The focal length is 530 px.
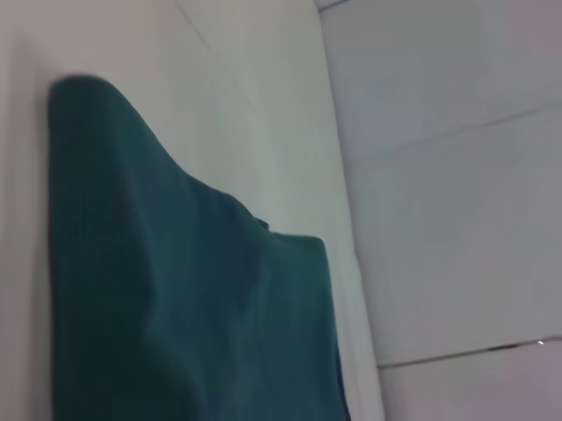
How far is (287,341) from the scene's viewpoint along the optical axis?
331mm

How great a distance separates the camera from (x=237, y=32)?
54.0 centimetres

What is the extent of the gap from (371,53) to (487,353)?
2.020ft

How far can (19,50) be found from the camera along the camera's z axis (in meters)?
0.225

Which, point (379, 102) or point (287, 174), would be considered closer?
point (287, 174)

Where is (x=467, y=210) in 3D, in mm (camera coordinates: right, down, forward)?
(322, -7, 902)

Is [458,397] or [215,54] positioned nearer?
[215,54]

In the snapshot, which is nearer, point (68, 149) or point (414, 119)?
point (68, 149)

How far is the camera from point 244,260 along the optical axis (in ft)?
1.021

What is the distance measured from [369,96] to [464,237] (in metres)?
0.344

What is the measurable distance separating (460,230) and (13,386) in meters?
0.816

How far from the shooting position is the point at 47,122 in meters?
0.231

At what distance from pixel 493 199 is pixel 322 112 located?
12.55 inches

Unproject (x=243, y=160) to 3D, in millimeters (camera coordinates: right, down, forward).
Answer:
(-27, -46, 463)

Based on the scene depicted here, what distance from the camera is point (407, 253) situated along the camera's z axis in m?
0.913

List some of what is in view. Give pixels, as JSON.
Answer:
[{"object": "shirt", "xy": [176, 307]}]

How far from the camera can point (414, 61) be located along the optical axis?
41.09 inches

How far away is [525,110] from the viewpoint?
36.51 inches
